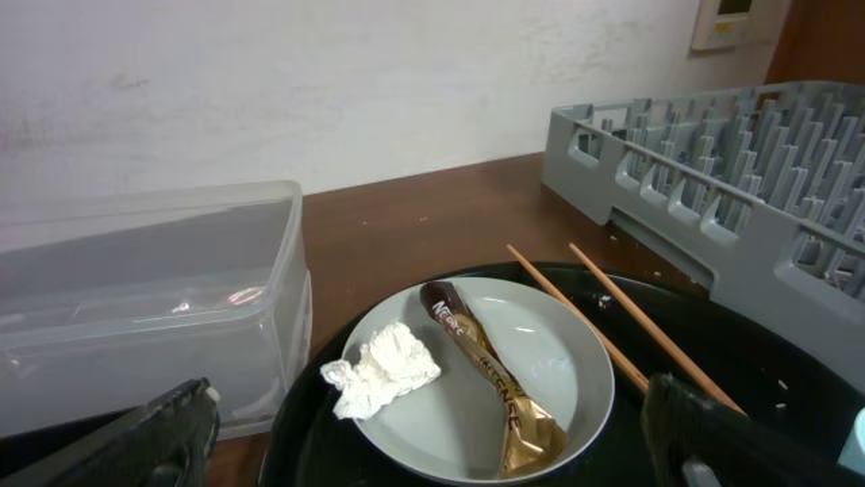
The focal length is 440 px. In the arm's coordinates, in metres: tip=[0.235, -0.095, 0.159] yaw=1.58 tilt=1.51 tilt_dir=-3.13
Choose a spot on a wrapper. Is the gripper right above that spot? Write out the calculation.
Wrapper: at (535, 437)
Spot straight below the gripper: below the image
Offset right in the image: about 0.054 m
Offset up in the image: about 0.095 m
Image right, in the arm's axes = (cos(yaw), sin(yaw)) = (cos(1.58), sin(1.58)) = (-0.009, 1.000)
Image up, in the arm's axes = (-sin(yaw), cos(yaw)) = (-1.000, -0.009)
Move = offset right * image right + offset up * image up = 0.054 * (-0.009, 1.000) + 0.095 * (-1.000, -0.009) = (-0.095, 0.053) m
Target = tip + move = (0.235, -0.095) + (-0.095, 0.053) = (0.140, -0.042) m
Distance to move = sqrt((-0.095)^2 + 0.053^2) = 0.109 m
Lined up (within 0.02 m)? 0.109 >= 0.02, so no
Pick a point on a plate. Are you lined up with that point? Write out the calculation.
Plate: at (437, 430)
Spot straight below the gripper: below the image
Offset right in the image: about -0.002 m
Offset up in the image: about 0.121 m
Image right, in the arm's axes = (cos(yaw), sin(yaw)) = (cos(1.58), sin(1.58)) = (-0.009, 1.000)
Image up, in the arm's axes = (-sin(yaw), cos(yaw)) = (-1.000, -0.009)
Move = offset right * image right + offset up * image up = -0.002 * (-0.009, 1.000) + 0.121 * (-1.000, -0.009) = (-0.121, -0.003) m
Target = tip + move = (0.235, -0.095) + (-0.121, -0.003) = (0.114, -0.098) m
Distance to move = sqrt((-0.121)^2 + (-0.003)^2) = 0.121 m
Lined up (within 0.02 m)? 0.121 >= 0.02, so no
